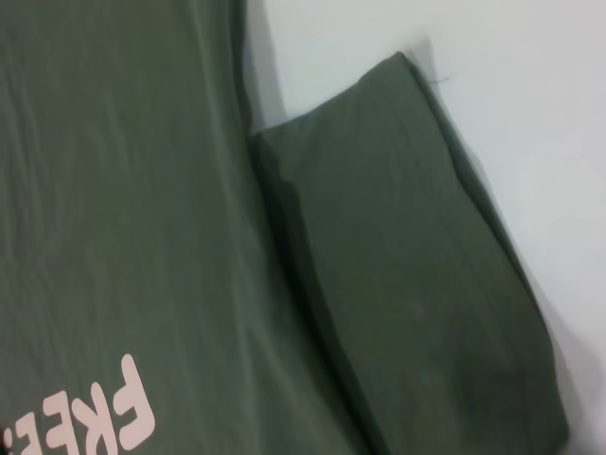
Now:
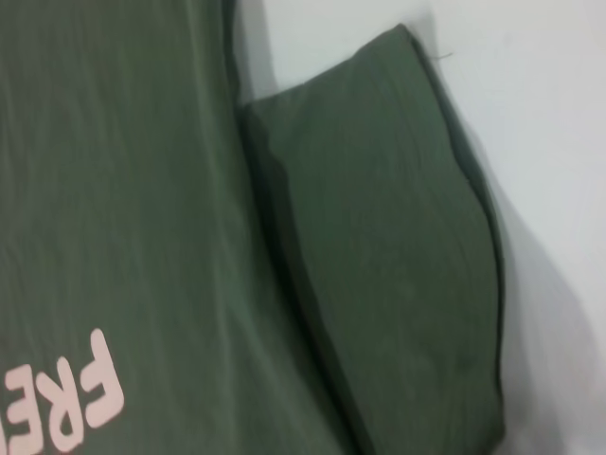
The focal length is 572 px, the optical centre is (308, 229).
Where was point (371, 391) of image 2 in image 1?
[389, 406]
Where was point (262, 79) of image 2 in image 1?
[272, 110]
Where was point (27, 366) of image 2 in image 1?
[63, 392]
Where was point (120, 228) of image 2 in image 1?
[145, 257]
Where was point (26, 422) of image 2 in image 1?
[63, 447]
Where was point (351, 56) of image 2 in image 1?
[354, 84]
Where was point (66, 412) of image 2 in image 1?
[101, 436]
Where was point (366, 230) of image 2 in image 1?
[377, 250]
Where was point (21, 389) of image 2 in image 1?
[58, 414]
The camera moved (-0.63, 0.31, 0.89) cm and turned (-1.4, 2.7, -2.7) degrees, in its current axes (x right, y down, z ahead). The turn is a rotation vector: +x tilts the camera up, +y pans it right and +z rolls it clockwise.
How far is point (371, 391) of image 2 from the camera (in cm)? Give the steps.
In image 1: (389, 406)
Lens distortion: small
Without the rotation = (389, 406) rotated by (1.4, -2.7, 2.7) degrees = (353, 393)
Parallax in x = 353 - 371 = -18 px
Pixels from centre = 353 - 308 = 45 px
Depth = (focal length · move right - pixels from centre · move ahead) / parallax = (572 · (-0.63) - 45 · 0.89) / (-18) = (-360.36 - 40.05) / (-18) = -400.41 / (-18) = 22.2 cm
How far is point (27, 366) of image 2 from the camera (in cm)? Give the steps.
In image 1: (63, 392)
Lens distortion: small
Without the rotation = (63, 392) rotated by (1.4, -2.7, 2.7) degrees = (25, 368)
Parallax in x = 25 - 27 = -2 px, too small to triangulate
Depth ≈ 35.2 cm
